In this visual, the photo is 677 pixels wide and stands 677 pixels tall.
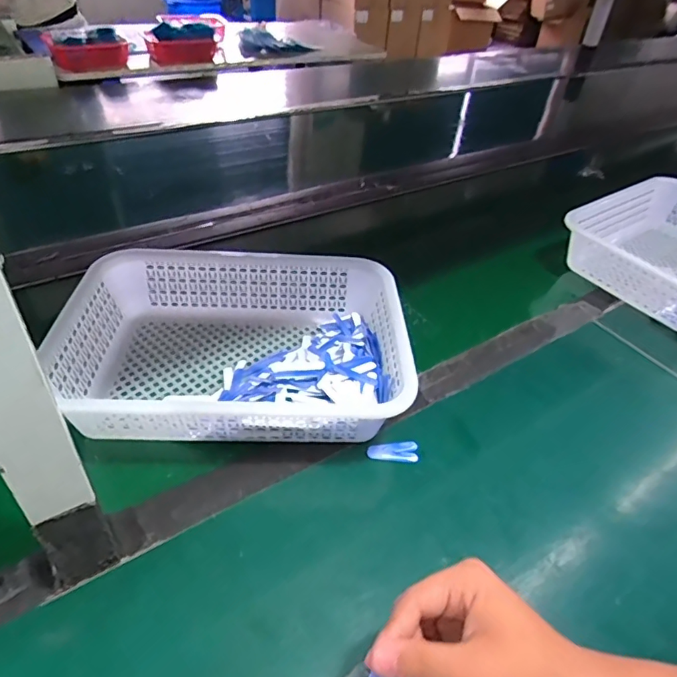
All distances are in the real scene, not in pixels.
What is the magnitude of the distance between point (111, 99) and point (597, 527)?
177.3 cm

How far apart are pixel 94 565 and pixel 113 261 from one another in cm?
34.9

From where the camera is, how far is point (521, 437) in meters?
0.555

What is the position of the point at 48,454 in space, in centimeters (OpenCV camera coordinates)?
(-17.8, 7.1, 30.9)

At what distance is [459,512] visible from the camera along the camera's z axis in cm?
47.5

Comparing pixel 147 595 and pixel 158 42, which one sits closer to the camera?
pixel 147 595

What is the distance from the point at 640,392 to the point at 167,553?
22.76 inches

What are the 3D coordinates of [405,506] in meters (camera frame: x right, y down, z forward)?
(0.064, 0.159, 0.479)

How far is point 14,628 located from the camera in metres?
0.372

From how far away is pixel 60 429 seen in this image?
0.995ft

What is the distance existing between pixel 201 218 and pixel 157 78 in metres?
0.969

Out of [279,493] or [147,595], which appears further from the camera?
[279,493]

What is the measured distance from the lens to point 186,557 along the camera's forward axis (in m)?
0.422

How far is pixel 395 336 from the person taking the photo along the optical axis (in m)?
0.545

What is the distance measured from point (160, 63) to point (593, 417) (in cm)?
162.2

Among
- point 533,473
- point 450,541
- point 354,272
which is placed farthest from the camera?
point 354,272

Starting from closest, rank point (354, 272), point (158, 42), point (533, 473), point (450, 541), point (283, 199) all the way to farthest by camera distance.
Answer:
point (450, 541) → point (533, 473) → point (354, 272) → point (283, 199) → point (158, 42)

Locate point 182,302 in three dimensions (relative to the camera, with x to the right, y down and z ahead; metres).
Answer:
(-0.202, -0.046, 0.654)

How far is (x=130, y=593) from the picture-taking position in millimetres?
396

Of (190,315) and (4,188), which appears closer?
(190,315)

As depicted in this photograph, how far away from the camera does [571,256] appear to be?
0.809 metres

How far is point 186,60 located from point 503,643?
71.28 inches

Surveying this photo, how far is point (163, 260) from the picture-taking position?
2.059ft
